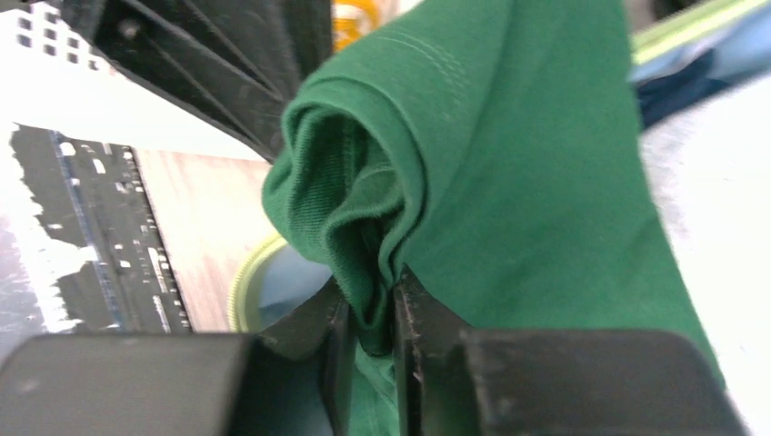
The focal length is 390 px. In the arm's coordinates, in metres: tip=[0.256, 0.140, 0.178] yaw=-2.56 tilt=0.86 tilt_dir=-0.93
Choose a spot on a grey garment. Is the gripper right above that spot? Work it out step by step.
Grey garment: pixel (705, 150)
Spot straight below the gripper: (372, 270)
Error right in the image ≈ 0.182 m
Error up in the image ≈ 0.059 m
Image right, in the arm's axes = (cos(yaw), sin(yaw)) = (cos(-2.56), sin(-2.56)) = (-0.836, -0.549)
Image up, in the arm's axes = (-sin(yaw), cos(yaw)) = (0.549, -0.836)
Move = error right × image right + error up × image up = 0.182 × (-0.836, -0.549) + 0.059 × (0.549, -0.836) = (-0.120, -0.149) m
Target = tip + move = (0.256, 0.140) + (-0.120, -0.149) = (0.136, -0.009) m
Length of the move = √((-0.120)² + (-0.149)²) = 0.191 m
Lined up (within 0.02 m)? 0.191 ≥ 0.02, so no
